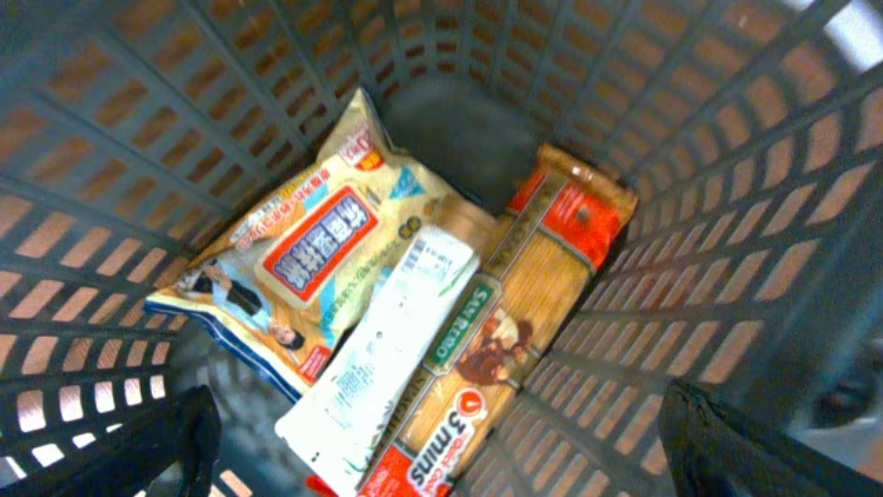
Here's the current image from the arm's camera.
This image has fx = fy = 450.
For the next grasp on the grey bin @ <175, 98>, shift left or shift right?
left
am i left of the packet @ <562, 221>
yes
Work out how far left or right the snack bag @ <273, 287> is from the claw. Use inches.
left: 4.5
Robot, how far forward along the approach axis is the packet @ <562, 221> from your fingertips, in inches?
9.4
